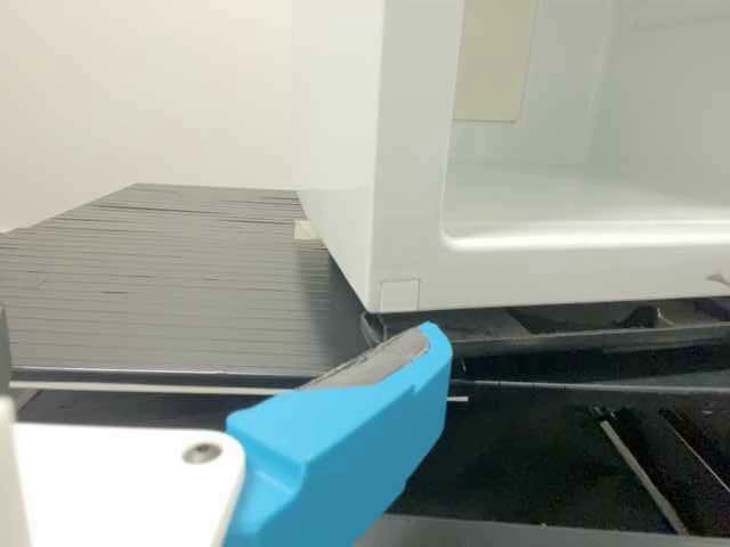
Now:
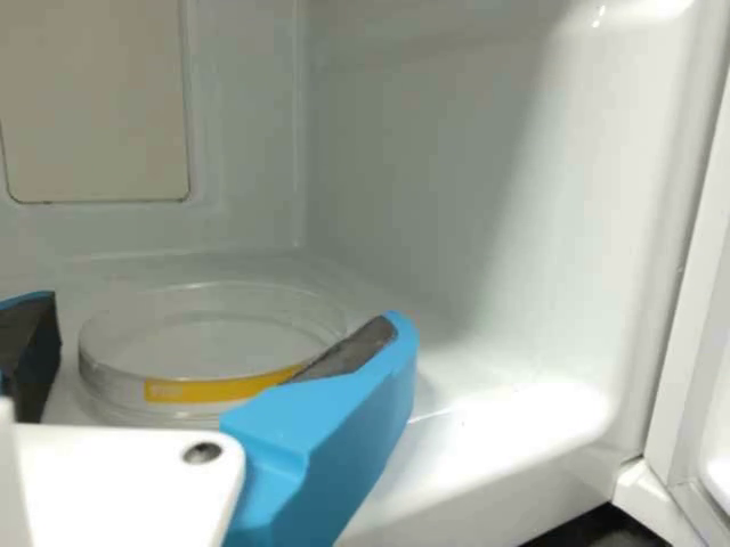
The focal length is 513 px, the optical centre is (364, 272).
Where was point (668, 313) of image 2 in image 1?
out of view
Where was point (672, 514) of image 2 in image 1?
out of view
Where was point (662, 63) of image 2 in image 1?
out of view
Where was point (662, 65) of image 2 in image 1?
out of view
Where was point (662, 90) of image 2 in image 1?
out of view
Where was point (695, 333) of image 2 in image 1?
out of view
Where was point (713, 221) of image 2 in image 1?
out of view
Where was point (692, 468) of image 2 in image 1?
out of view
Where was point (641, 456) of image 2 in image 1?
out of view
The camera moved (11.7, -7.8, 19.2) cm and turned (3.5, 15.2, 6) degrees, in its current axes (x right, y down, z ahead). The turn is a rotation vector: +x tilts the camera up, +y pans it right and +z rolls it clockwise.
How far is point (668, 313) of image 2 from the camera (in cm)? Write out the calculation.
Same point in image 1: out of view, so can't triangulate
Estimated depth ≈ 16.7 cm
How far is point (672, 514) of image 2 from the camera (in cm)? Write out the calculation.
Same point in image 1: out of view, so can't triangulate
Estimated depth ≈ 16.7 cm
